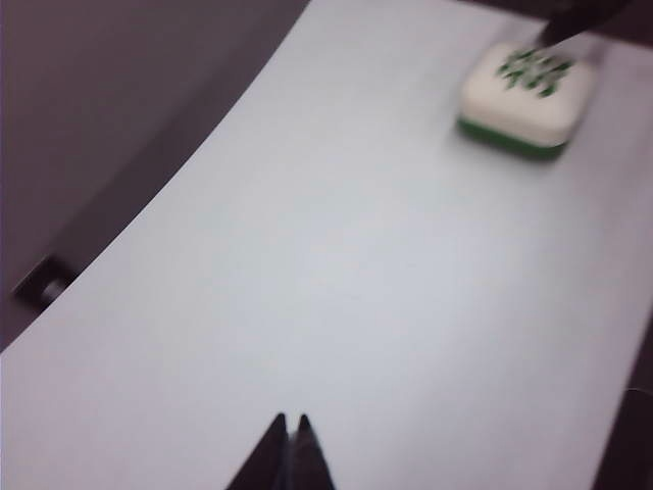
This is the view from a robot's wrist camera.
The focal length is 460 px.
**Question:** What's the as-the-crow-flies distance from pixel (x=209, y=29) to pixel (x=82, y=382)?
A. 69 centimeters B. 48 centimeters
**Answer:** A.

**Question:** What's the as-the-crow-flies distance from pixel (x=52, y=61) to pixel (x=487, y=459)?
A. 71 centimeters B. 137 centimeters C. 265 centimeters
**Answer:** A.

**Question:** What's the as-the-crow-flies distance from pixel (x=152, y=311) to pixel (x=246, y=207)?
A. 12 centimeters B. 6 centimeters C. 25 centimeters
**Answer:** A.

